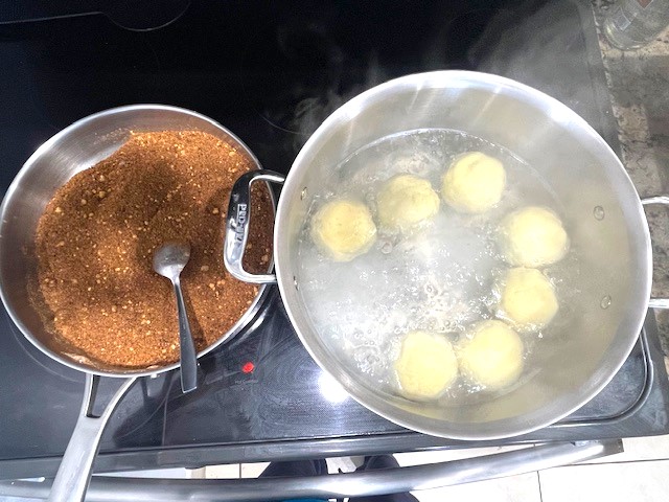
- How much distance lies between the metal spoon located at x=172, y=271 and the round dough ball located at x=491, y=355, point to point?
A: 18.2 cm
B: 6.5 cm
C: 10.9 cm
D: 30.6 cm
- D: 30.6 cm
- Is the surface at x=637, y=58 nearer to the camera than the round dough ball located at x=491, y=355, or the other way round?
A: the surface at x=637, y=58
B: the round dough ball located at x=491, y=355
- B: the round dough ball located at x=491, y=355
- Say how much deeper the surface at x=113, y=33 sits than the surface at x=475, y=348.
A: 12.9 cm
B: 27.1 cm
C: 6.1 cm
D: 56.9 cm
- A: 12.9 cm
